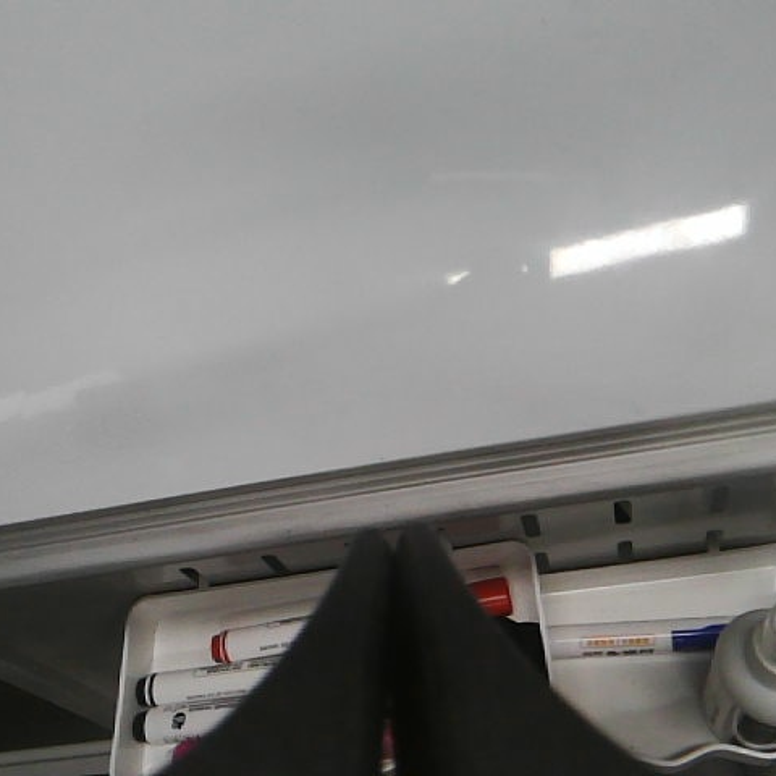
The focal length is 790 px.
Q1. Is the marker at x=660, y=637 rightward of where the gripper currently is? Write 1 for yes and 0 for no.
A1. 1

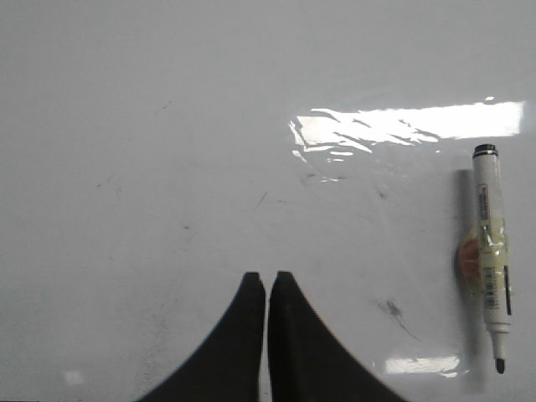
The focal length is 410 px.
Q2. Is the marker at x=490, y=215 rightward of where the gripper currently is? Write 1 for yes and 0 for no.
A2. 1

